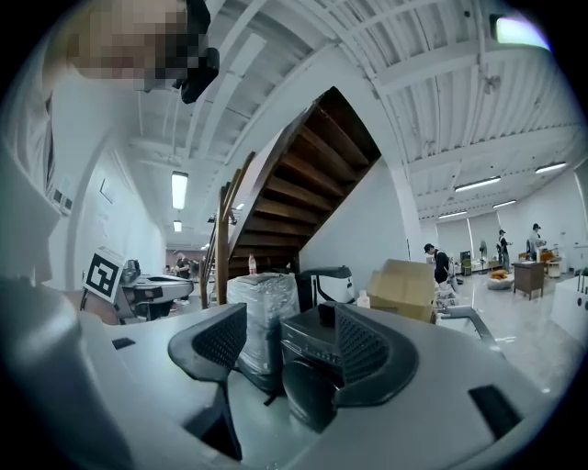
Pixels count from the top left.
Question: Please tell me the depth of pixel (x=218, y=150) as seen from the camera.
Answer: Approximately 4.7 ft.

Question: Say how far pixel (x=263, y=164) is from pixel (x=253, y=332).
Answer: Approximately 5.2 ft.

Question: closest to cam between pixel (x=263, y=164) and pixel (x=253, y=332)?
Answer: Pixel (x=253, y=332).

Question: Depth-wise, pixel (x=332, y=292) or pixel (x=288, y=122): which comes first?
Answer: Pixel (x=288, y=122).

Question: Let me know the depth of pixel (x=233, y=178).
Answer: Approximately 5.3 ft.

